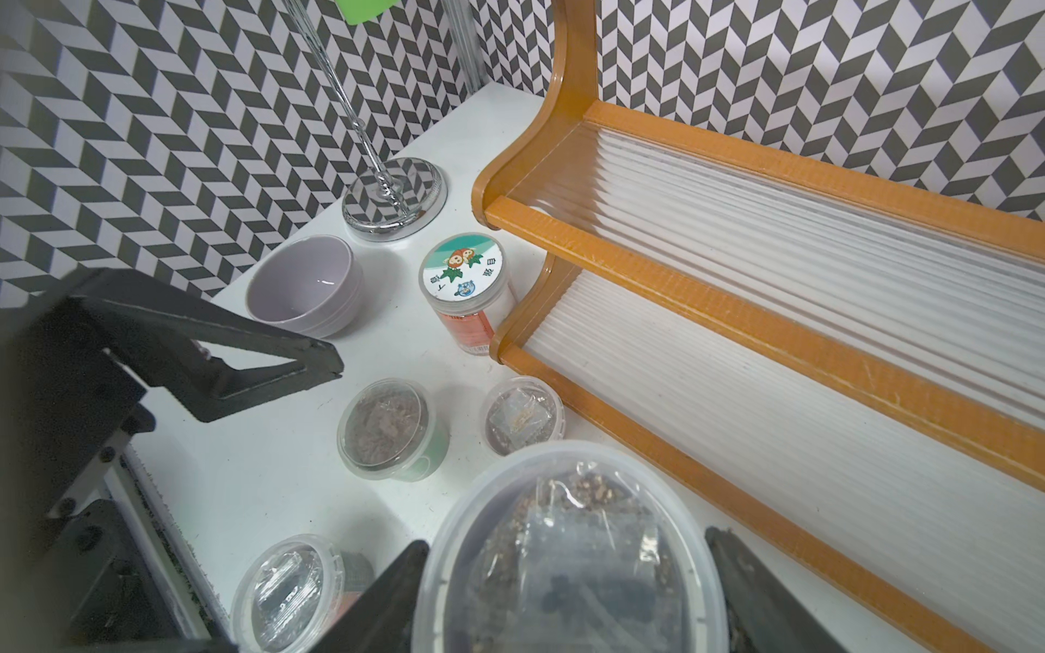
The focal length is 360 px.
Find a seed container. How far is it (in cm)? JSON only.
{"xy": [571, 555], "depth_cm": 8.4}
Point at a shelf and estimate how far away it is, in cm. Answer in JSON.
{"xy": [735, 318], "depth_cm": 19.4}
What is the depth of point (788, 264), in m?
0.213
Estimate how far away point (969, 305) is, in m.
0.185
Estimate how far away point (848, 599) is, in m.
0.251
